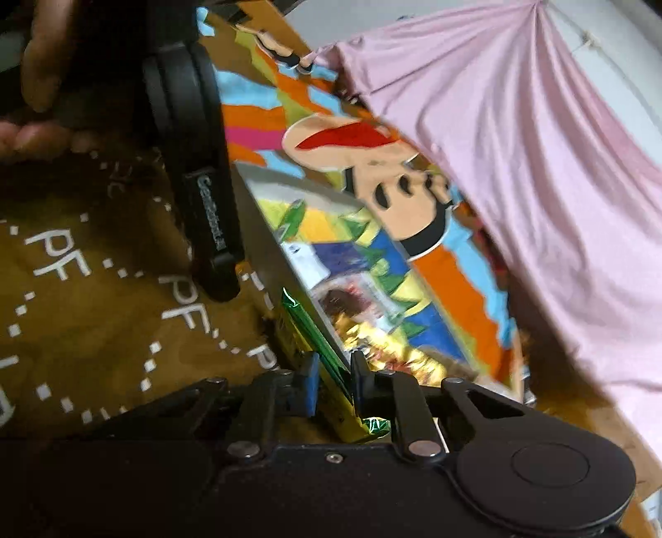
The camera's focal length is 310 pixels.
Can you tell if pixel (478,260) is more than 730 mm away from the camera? nope
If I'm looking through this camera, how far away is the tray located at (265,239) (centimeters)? Approximately 22.3 cm.
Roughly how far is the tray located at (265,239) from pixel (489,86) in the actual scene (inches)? Around 34.6 in, point to point.
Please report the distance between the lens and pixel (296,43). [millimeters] Somewhere near 612 mm.
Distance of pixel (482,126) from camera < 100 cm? yep
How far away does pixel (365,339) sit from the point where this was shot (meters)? Approximately 0.230 m.
